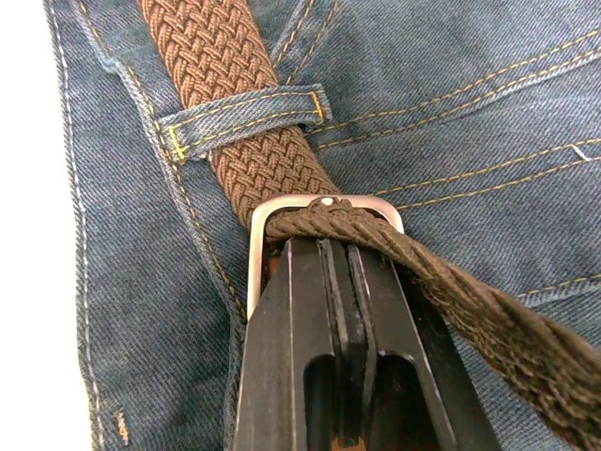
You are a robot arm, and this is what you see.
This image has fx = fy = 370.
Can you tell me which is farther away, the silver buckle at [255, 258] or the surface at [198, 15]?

The surface at [198, 15].

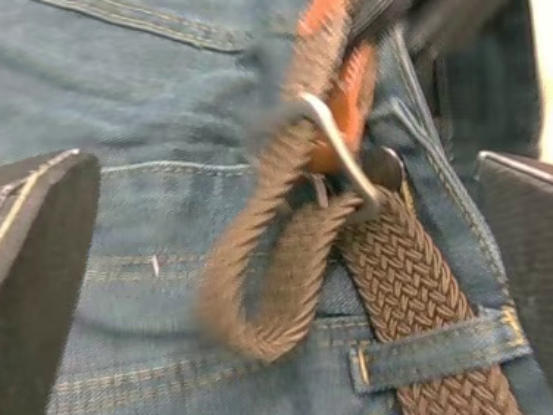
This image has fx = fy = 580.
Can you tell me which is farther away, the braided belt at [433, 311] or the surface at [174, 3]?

The surface at [174, 3].

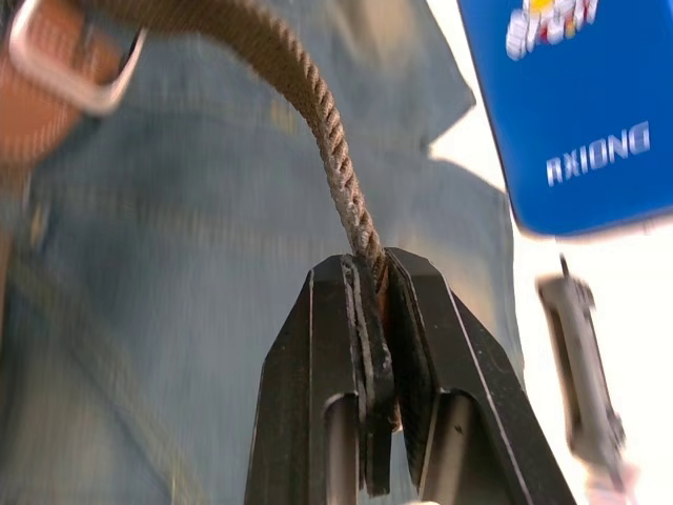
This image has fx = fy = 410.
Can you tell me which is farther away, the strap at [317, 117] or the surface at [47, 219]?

The surface at [47, 219].

